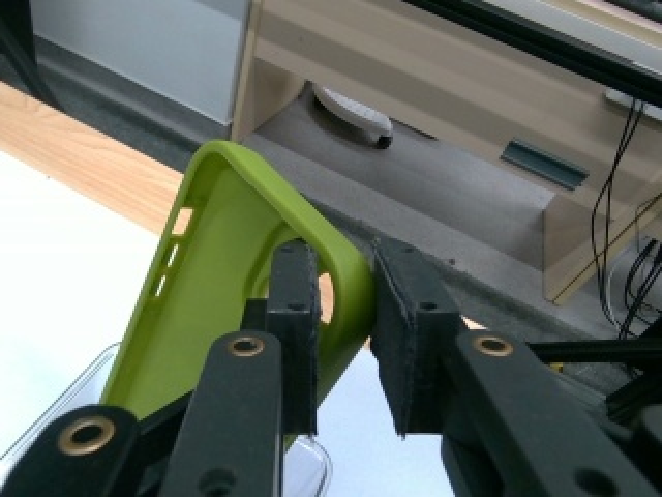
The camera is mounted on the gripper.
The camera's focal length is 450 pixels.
1. please estimate depth for pixel x=243, y=408
0.2 ft, roughly.
2. How far is pixel x=644, y=135 from where the picture was taken?
I'd say 3.6 ft.
3. How far is pixel x=580, y=313 from where the picture was taken?
Its depth is about 4.8 ft.
4. distance from camera to pixel x=555, y=297?
Somewhere near 4.8 ft.
5. Camera-to-pixel x=336, y=220 range?
I'd say 4.8 ft.
6. What's the camera's distance to pixel x=660, y=216?
Around 3.9 ft.
7. How far into the scene is pixel x=516, y=166, counting from the camera?
It's roughly 4.1 ft from the lens.
